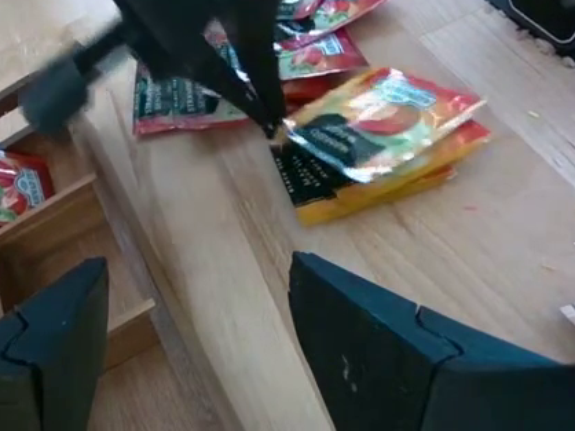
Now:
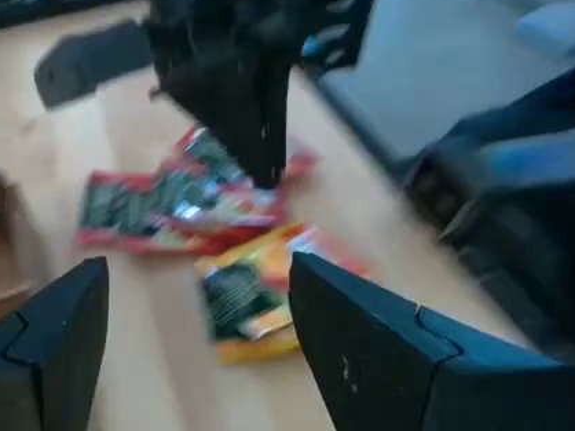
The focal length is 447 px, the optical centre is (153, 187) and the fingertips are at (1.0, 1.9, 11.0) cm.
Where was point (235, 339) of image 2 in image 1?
[316, 201]
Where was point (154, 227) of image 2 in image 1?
[213, 103]
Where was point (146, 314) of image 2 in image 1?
[218, 190]
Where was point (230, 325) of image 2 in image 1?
[309, 189]
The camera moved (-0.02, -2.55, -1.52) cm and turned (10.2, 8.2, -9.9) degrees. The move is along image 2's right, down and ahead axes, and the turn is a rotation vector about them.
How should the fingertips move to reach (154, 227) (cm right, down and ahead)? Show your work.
In image 1: (213, 103)
Lens distortion: small
Without the rotation = (213, 103) rotated by (-10.2, -8.2, 9.9) degrees = (155, 189)
Disparity in y = 189 - 227 = -38 px
Pixels from centre = 189 - 187 = 2 px
Depth = (focal length * move down - pixels from centre * move ahead) / disparity = (447 * (-2.55) - 2 * (-1.52)) / (-38) = (-1139.85 - (-3.04)) / (-38) = -1136.81 / (-38) = 29.9 cm
Right of the camera = (x - centre x) * depth / focal length = (154 - 153) * 29.9 / 447 = 0.1 cm
Down from the camera = (y - centre y) * depth / focal length = (227 - 187) * 29.9 / 447 = 2.7 cm
Offset = (right, down, depth) - fingertips = (0.1, 2.7, 29.9) - (1.0, 1.9, 11.0) = (-0.9, 0.8, 18.9) cm
If I closed now, would that point be between the fingertips? no
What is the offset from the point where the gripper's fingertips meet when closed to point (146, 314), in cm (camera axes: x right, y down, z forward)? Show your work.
In image 1: (218, 190)
Lens distortion: small
Without the rotation = (218, 190) rotated by (-10.2, -8.2, 9.9) degrees = (146, 276)
Disparity in y = 276 - 314 = -38 px
Pixels from centre = 276 - 187 = 89 px
Depth = (focal length * move down - pixels from centre * move ahead) / disparity = (447 * (-2.55) - 89 * (-1.52)) / (-38) = (-1139.85 - (-135.28)) / (-38) = -1004.57 / (-38) = 26.4 cm
Right of the camera = (x - centre x) * depth / focal length = (146 - 153) * 26.4 / 447 = -0.4 cm
Down from the camera = (y - centre y) * depth / focal length = (314 - 187) * 26.4 / 447 = 7.5 cm
Offset = (right, down, depth) - fingertips = (-0.4, 7.5, 26.4) - (1.0, 1.9, 11.0) = (-1.4, 5.6, 15.4) cm
If I closed now, would that point be between the fingertips? no
